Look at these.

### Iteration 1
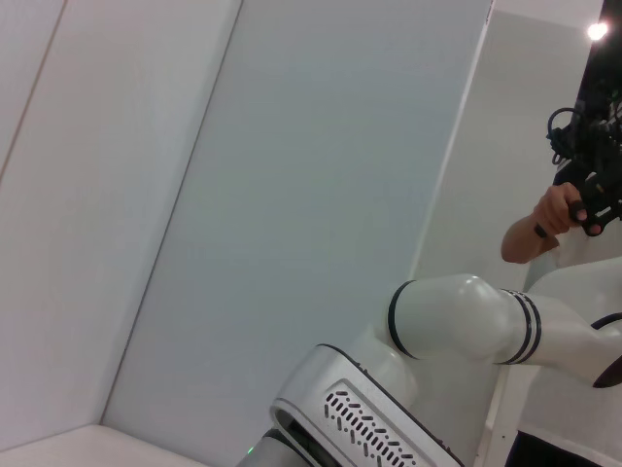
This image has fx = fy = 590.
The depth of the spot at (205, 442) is nine hundred ten millimetres.
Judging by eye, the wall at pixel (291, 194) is nine hundred forty-nine millimetres from the camera.
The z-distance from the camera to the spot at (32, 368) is seven hundred twenty-five millimetres.

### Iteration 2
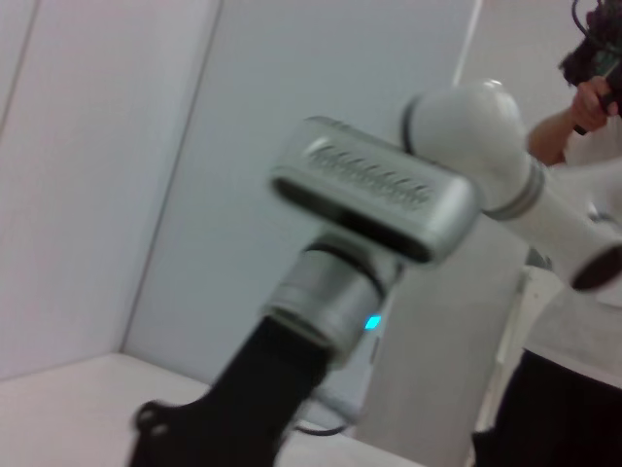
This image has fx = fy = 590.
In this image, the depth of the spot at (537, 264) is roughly two thousand one hundred ten millimetres.

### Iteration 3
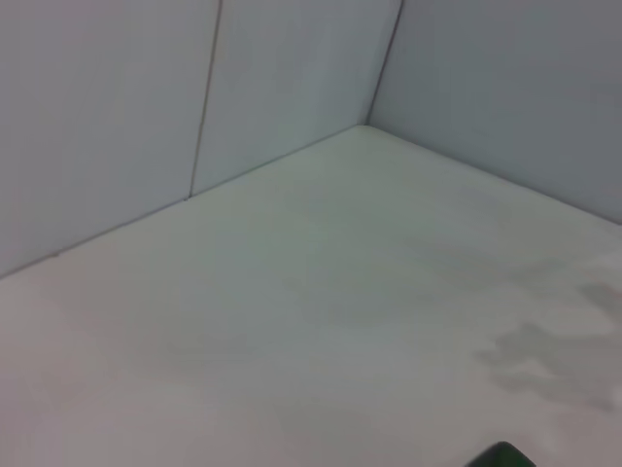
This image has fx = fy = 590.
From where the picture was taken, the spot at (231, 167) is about five hundred forty-two millimetres away.

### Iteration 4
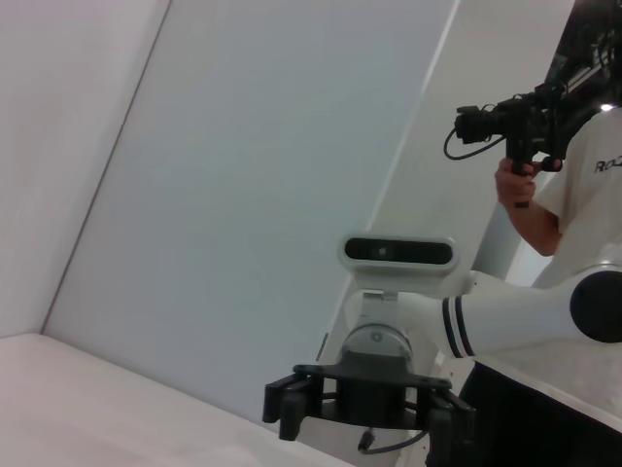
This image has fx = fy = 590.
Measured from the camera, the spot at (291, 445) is eight hundred eleven millimetres away.
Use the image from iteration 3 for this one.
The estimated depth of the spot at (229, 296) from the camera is three hundred ninety-nine millimetres.
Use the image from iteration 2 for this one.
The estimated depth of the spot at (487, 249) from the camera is one thousand nine hundred seventy millimetres.
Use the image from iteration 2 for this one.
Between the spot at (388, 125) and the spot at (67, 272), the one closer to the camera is the spot at (67, 272).
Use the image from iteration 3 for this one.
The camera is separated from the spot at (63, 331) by three hundred thirty-one millimetres.
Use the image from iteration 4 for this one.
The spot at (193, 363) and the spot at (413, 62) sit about five hundred forty-two millimetres from each other.
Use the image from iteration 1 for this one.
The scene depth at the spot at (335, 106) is nine hundred fifty-six millimetres.
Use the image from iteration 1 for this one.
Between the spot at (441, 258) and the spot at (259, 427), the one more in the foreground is the spot at (259, 427).
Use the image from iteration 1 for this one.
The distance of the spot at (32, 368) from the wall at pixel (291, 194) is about four hundred forty-five millimetres.
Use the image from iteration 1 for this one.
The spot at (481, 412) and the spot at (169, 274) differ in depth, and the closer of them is the spot at (169, 274).
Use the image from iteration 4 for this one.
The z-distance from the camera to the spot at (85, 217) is eight hundred eighty-eight millimetres.
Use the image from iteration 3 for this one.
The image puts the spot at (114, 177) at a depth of four hundred three millimetres.
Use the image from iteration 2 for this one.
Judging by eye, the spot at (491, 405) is one thousand nine hundred sixty-nine millimetres from the camera.
